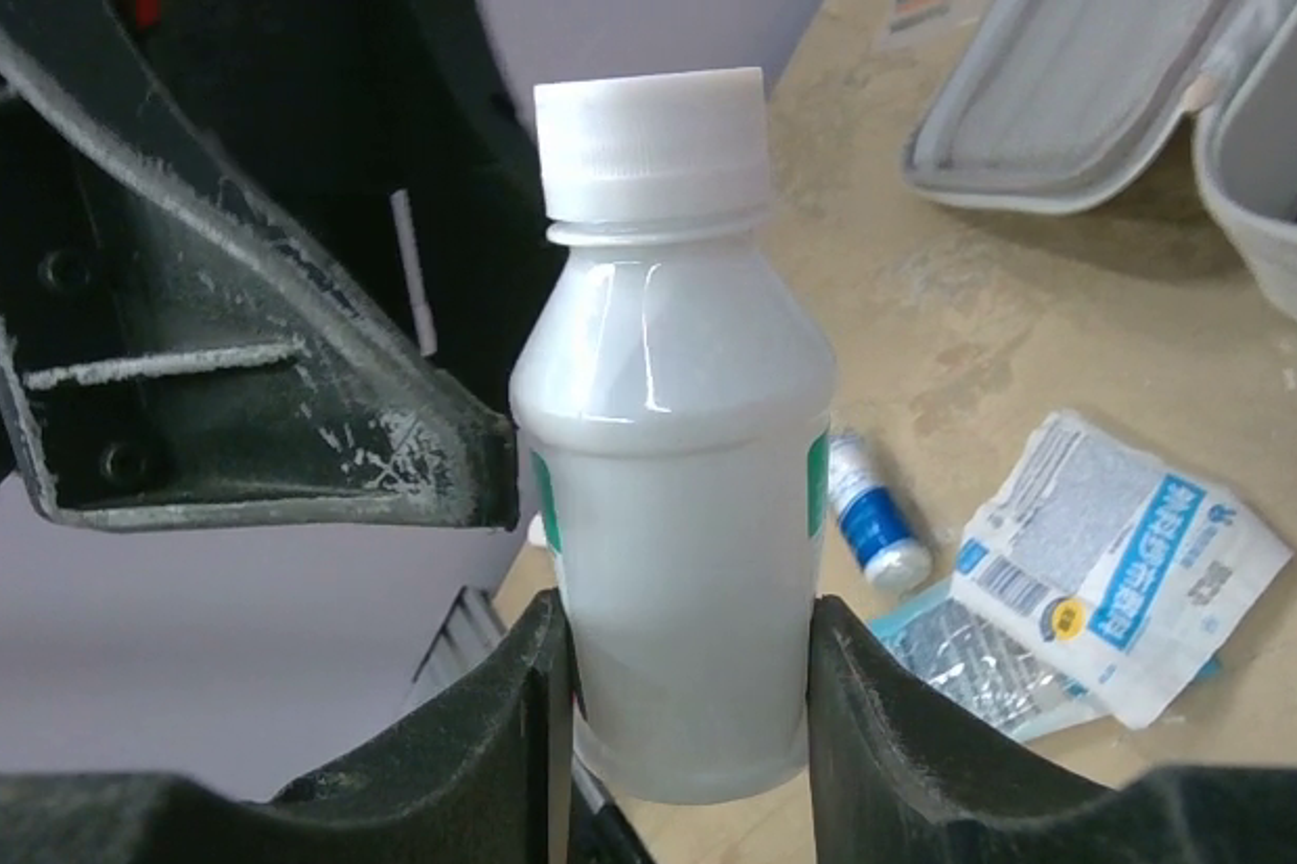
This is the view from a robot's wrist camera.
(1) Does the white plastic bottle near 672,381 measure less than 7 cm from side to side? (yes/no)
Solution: yes
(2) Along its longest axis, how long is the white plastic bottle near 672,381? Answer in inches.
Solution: 3.8 in
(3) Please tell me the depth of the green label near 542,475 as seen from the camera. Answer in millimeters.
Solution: 122 mm
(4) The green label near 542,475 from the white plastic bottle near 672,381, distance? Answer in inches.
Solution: 1.0 in
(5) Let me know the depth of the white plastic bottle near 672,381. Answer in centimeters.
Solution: 10.8 cm
